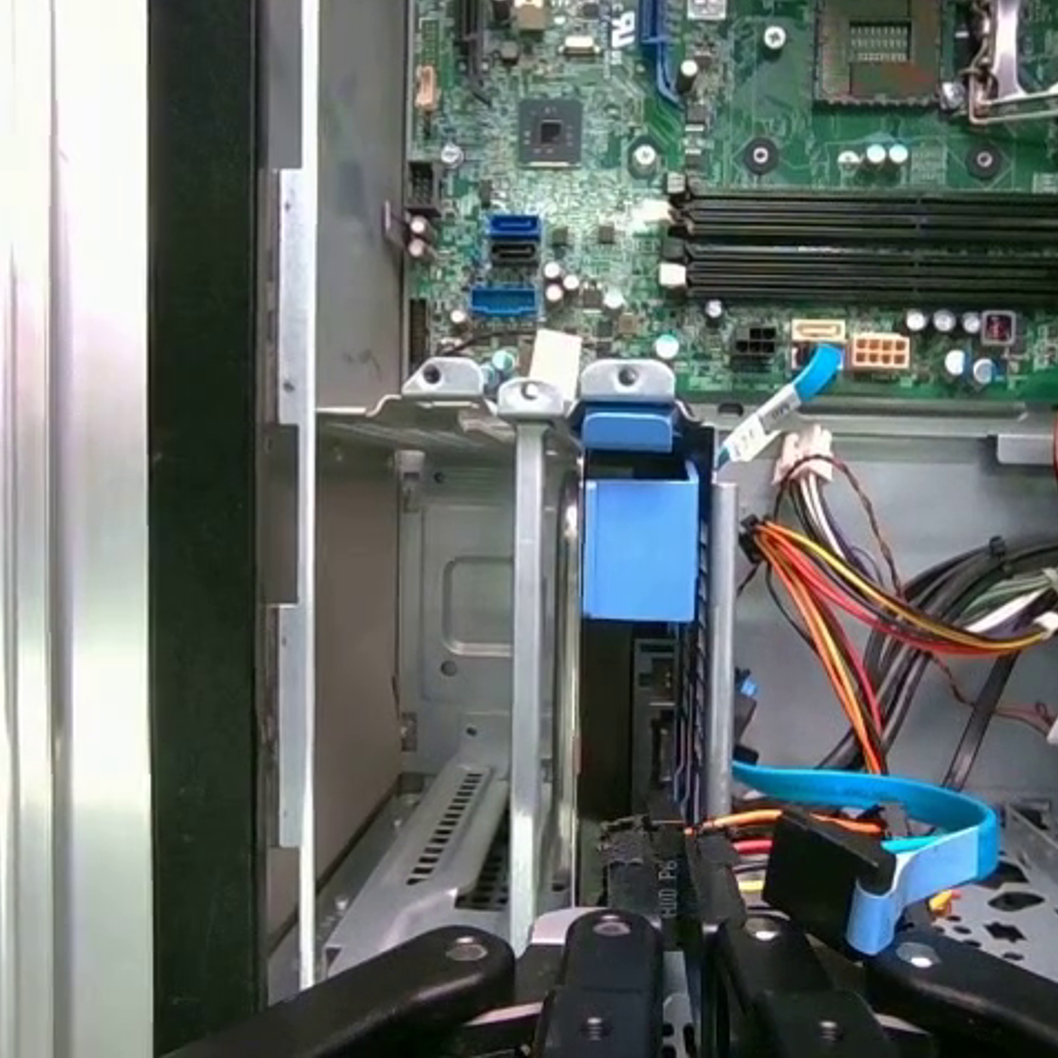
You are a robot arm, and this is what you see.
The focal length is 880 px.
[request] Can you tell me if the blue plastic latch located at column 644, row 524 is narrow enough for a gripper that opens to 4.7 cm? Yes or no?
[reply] Yes
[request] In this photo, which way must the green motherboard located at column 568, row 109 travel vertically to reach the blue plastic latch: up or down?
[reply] down
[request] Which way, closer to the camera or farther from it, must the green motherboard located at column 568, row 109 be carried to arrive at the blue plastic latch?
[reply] closer
